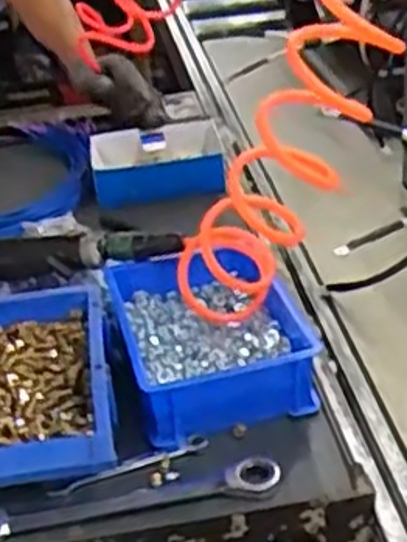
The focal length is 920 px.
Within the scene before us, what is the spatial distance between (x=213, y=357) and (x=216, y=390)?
0.203 ft

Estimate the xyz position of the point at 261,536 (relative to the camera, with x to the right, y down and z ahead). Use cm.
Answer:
(4.3, 19.6, 66.7)

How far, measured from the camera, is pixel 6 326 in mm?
800

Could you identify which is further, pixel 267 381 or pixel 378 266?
pixel 378 266

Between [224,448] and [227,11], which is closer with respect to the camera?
[224,448]

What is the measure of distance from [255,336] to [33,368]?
190 mm

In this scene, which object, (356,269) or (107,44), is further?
(107,44)

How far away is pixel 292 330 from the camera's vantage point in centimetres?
77.9

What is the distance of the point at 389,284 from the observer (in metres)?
0.919

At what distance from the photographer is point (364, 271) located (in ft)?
2.831

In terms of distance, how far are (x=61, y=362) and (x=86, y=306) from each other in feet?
0.174

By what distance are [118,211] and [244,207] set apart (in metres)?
0.382

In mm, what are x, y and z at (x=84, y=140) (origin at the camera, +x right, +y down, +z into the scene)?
(-150, -164, 1178)

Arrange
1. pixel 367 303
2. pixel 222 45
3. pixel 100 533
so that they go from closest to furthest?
1. pixel 100 533
2. pixel 367 303
3. pixel 222 45

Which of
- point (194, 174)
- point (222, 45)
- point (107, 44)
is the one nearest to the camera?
point (194, 174)

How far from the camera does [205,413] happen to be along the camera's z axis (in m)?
0.730

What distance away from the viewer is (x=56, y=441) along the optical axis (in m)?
0.693

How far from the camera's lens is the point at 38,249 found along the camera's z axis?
2.963 ft

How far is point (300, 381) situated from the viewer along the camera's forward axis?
733mm

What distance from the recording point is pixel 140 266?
866 millimetres

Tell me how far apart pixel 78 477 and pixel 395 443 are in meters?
0.252

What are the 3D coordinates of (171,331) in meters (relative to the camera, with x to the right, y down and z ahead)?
(-0.029, 0.055, 0.831)

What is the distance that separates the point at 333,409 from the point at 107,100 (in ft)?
2.238
